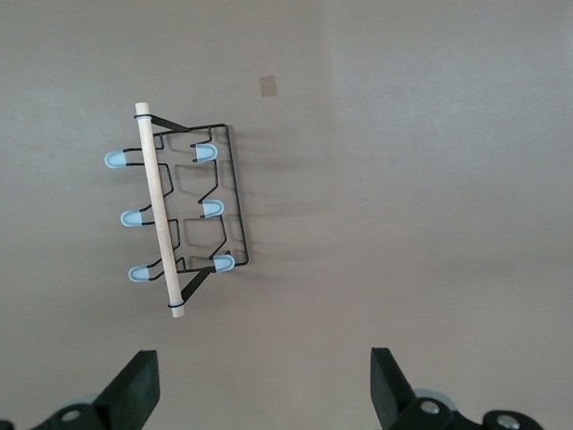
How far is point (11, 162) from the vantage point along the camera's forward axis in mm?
584

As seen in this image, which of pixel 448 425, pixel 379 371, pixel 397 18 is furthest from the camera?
pixel 397 18

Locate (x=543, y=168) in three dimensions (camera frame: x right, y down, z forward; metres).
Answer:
(0.409, -0.074, 0.566)

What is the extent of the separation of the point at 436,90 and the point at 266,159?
0.284 meters

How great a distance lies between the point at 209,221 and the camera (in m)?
0.590

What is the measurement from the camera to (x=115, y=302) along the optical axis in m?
0.613

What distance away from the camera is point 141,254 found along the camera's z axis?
60.0 centimetres

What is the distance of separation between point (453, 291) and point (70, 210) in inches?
25.66

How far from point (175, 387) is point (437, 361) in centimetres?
46.1

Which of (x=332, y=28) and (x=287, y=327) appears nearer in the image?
(x=332, y=28)

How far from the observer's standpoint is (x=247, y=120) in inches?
22.30

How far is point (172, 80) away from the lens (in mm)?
560

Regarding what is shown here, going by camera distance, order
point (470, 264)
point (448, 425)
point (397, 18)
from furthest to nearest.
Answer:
point (470, 264) > point (397, 18) > point (448, 425)

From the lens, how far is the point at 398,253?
59.0 cm

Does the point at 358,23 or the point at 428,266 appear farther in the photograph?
the point at 428,266

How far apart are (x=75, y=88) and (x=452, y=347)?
0.752m

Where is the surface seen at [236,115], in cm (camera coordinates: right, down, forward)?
(-7.9, -15.5, 56.6)

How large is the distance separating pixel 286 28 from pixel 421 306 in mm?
496

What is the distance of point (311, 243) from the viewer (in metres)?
0.591

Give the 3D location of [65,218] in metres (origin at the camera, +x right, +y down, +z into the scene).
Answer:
(-0.367, 0.006, 0.595)

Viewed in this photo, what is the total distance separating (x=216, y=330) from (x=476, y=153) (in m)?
0.516

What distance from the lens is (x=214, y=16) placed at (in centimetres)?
54.6

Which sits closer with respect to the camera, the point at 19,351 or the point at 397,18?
the point at 397,18
